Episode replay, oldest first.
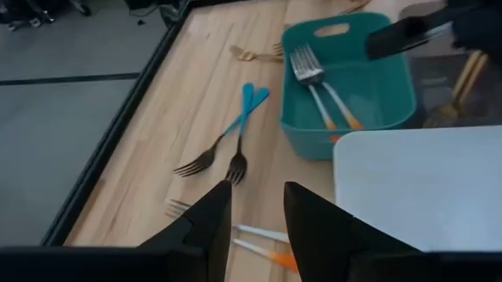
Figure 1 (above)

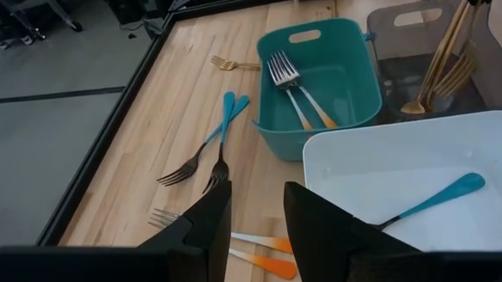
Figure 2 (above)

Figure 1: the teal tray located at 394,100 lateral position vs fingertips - Right 18 centimetres
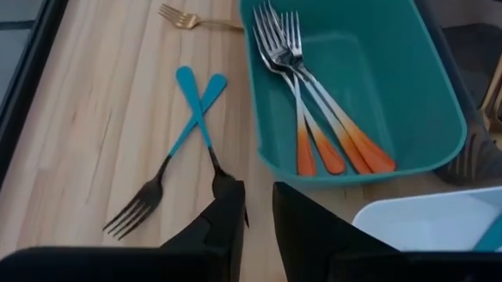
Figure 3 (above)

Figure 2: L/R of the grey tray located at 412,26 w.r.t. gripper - Right
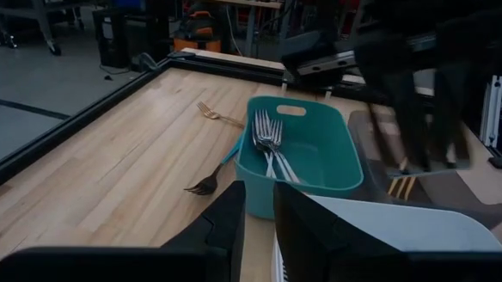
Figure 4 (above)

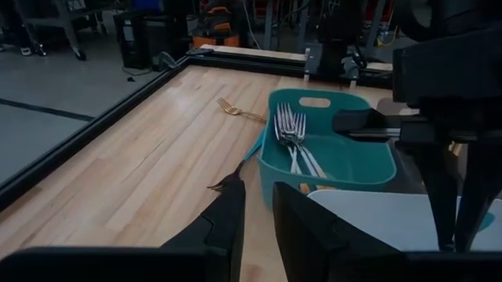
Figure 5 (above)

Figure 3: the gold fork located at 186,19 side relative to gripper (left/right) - Left
